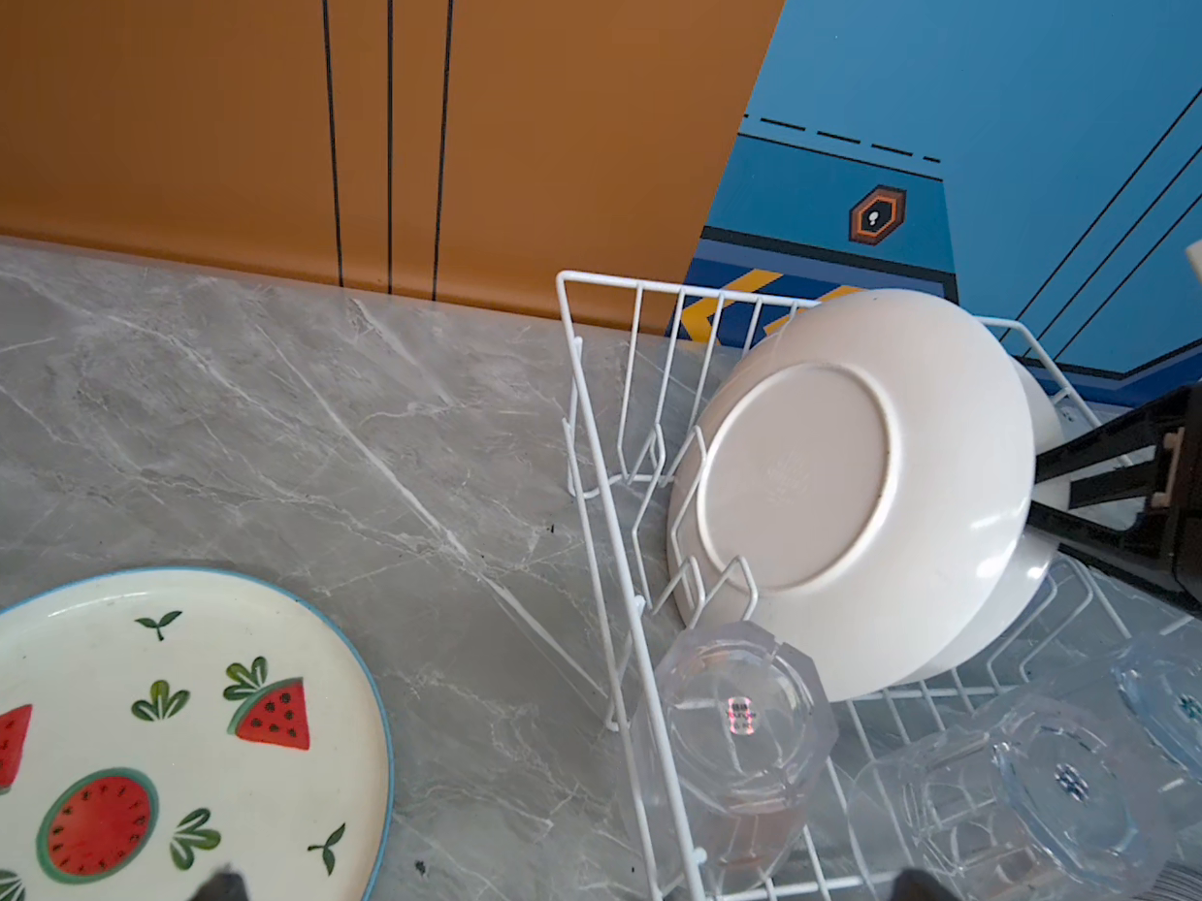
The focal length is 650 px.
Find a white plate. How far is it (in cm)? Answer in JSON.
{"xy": [864, 472], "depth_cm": 29.1}
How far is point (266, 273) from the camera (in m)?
0.514
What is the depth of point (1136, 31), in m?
0.434
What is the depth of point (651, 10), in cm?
40.4
